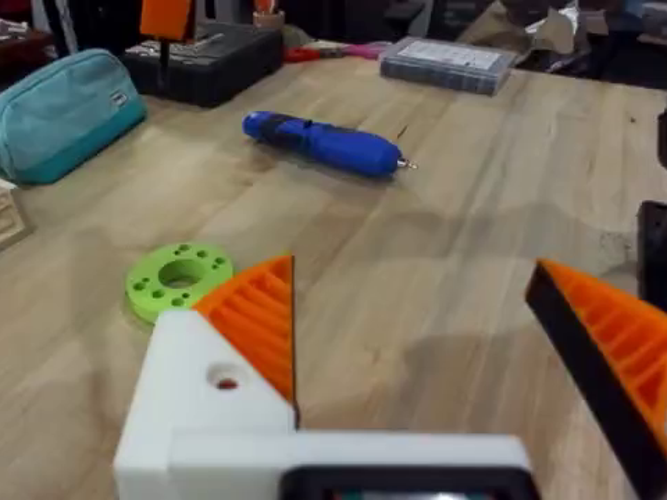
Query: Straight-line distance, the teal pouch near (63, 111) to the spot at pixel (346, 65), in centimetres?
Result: About 50 centimetres.
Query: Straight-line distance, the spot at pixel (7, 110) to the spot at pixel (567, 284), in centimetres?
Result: About 56 centimetres.
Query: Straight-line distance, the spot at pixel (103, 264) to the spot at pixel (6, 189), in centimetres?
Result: About 11 centimetres.
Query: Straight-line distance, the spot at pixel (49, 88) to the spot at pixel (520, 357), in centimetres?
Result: About 55 centimetres.
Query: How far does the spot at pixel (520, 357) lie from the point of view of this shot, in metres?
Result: About 0.38 metres.
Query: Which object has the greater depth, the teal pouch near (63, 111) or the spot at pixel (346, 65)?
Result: The spot at pixel (346, 65).
